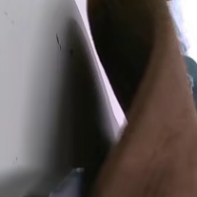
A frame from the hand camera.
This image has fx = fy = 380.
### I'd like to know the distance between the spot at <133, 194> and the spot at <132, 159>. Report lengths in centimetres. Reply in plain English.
The straight-line distance between the spot at <133, 194> and the spot at <132, 159> is 1.1 centimeters.

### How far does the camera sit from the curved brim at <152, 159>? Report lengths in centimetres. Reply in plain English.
The depth at the curved brim at <152, 159> is 11.5 centimeters.

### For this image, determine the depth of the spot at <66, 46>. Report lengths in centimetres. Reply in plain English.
From the viewpoint of this photo, the spot at <66, 46> is 16.5 centimeters away.

